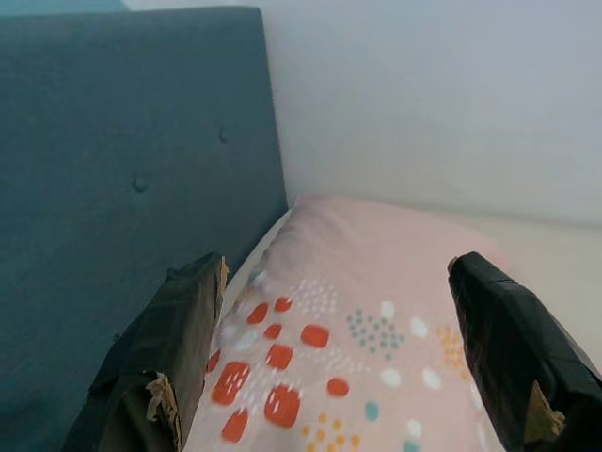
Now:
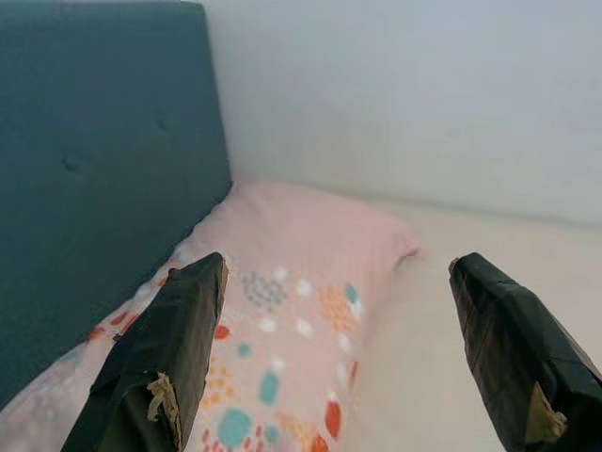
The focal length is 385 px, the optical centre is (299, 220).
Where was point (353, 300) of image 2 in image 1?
hidden
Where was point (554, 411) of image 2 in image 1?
on the gripper
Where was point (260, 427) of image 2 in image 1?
out of view
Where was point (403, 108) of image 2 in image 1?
[484, 113]
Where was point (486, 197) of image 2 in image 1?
[576, 209]
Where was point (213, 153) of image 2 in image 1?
[270, 164]
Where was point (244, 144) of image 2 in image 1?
[300, 154]
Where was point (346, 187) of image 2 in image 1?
[412, 199]
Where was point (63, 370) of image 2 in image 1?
hidden
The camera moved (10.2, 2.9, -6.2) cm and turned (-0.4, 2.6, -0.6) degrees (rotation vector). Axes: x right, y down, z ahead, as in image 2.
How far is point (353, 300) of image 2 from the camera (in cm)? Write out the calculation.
In image 1: hidden, so can't triangulate
Depth: about 50.2 cm
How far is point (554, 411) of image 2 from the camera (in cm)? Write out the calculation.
In image 1: it moves with the camera, so can't triangulate
Depth: about 6.2 cm
